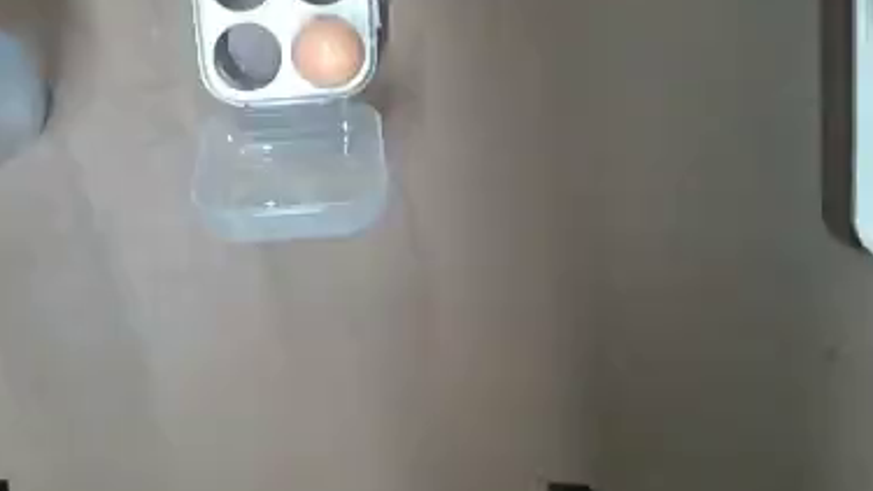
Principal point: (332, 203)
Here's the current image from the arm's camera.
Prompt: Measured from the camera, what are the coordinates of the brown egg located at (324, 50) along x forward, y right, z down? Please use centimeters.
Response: (50.6, -0.4, -8.6)

